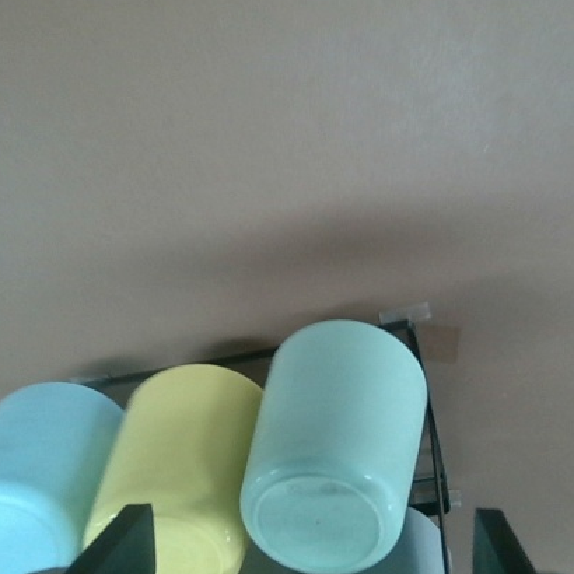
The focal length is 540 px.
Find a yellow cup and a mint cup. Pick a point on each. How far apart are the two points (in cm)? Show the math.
Yellow cup: at (175, 493), depth ≈ 19.3 cm
Mint cup: at (332, 445), depth ≈ 18.7 cm
Offset across the image ≈ 5.9 cm
Depth offset = 19.3 - 18.7 = 0.6 cm
Distance = √(offset across the image² + depth offset²) = √(5.9² + 0.6²) = 5.9 cm
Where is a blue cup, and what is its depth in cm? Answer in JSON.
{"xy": [4, 501], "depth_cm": 20.3}
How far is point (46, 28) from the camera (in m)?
0.296
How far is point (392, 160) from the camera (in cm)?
30.5
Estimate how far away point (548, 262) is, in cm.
31.6
